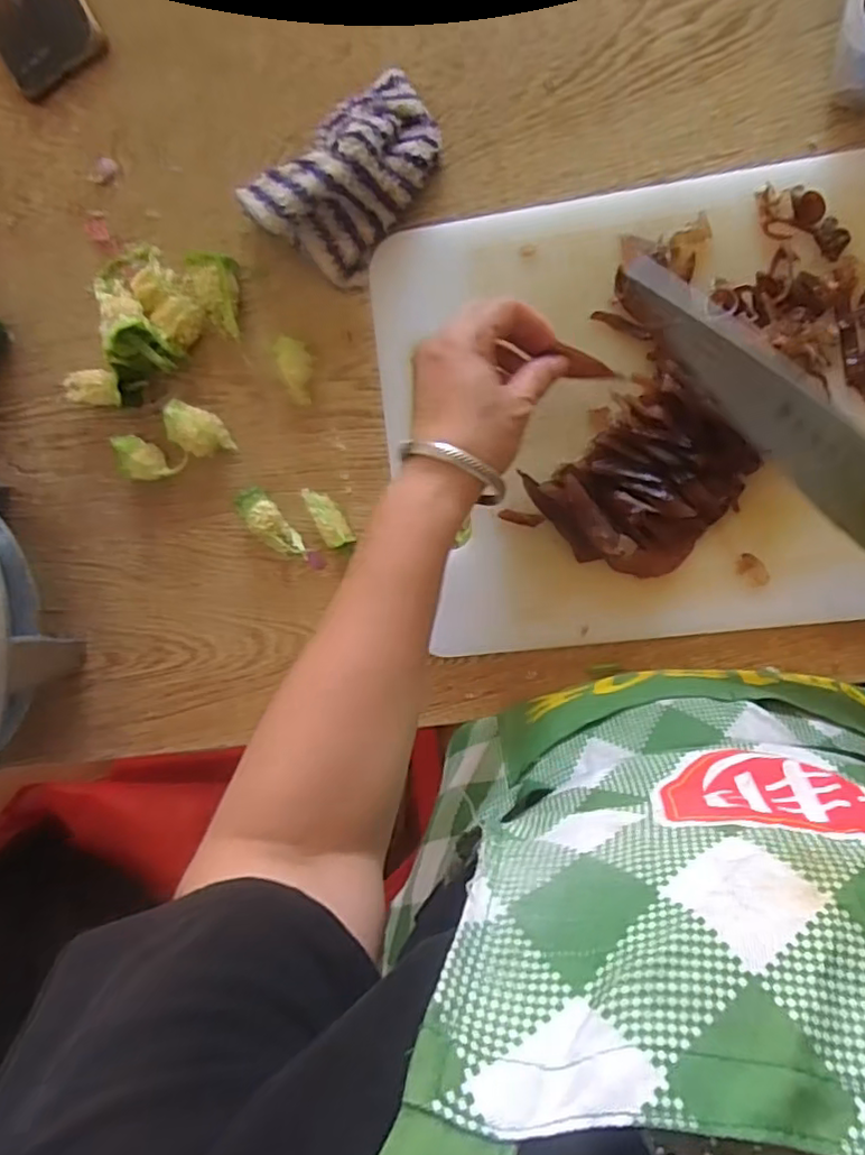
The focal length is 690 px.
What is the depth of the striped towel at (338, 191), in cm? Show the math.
Edge pixels: (259, 227), (419, 94)
Real size ≈ 14.2 cm
Size in the image = sqrt((419 - 259)^2 + (227 - 94)^2) = 208 px
Distance from the camera = focal length * real size / size in the image = 690 * 14.2 / 208 = 47.1 cm
